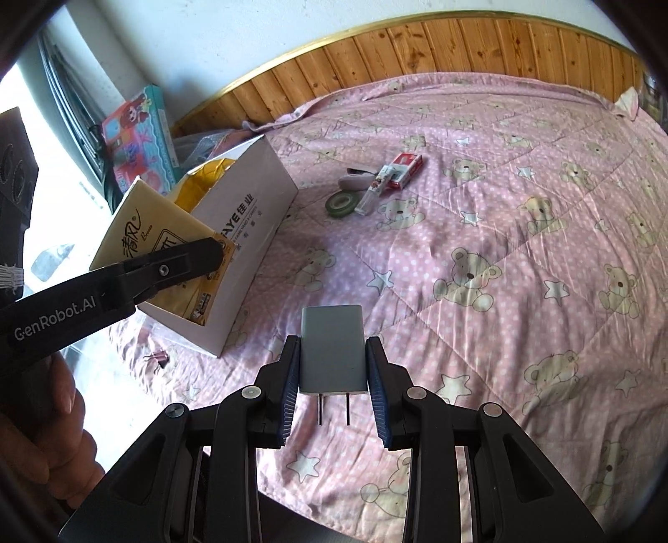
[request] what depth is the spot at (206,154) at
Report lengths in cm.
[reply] Approx. 74.6 centimeters
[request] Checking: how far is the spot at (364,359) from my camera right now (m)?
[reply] Approx. 0.104 meters
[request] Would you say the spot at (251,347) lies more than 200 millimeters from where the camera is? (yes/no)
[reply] Yes
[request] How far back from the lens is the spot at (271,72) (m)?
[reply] Approx. 0.593 meters
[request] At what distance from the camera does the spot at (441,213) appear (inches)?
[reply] Approx. 10.9 inches
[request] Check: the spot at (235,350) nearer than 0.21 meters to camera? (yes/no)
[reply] No
